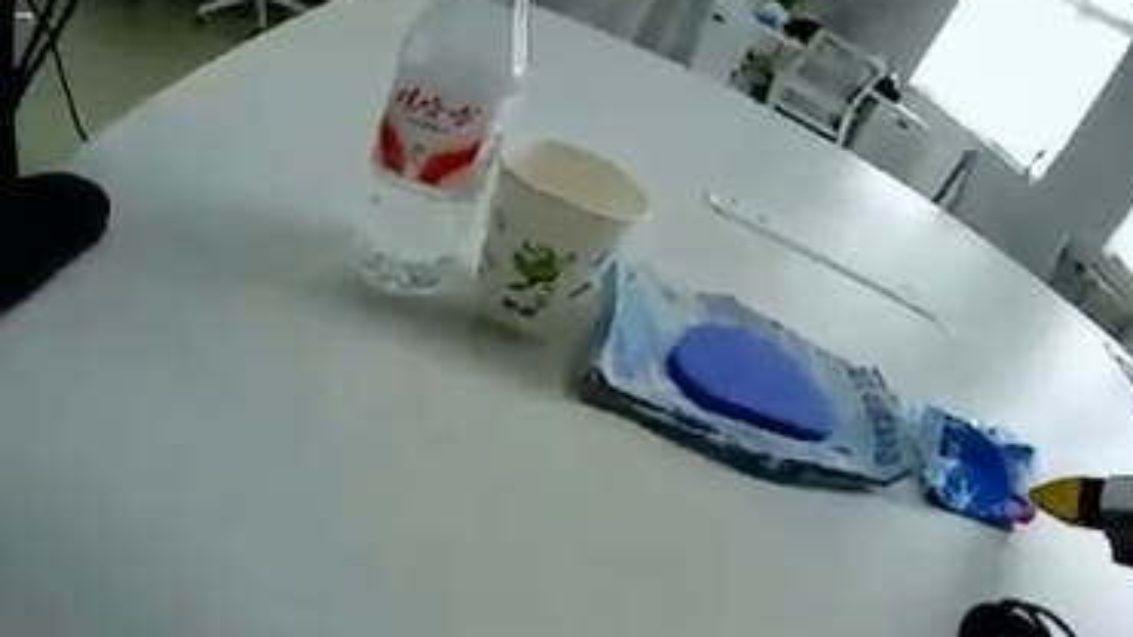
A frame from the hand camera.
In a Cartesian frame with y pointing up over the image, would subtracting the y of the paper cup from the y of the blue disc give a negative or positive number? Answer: negative
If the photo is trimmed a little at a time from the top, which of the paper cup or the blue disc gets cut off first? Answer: the paper cup
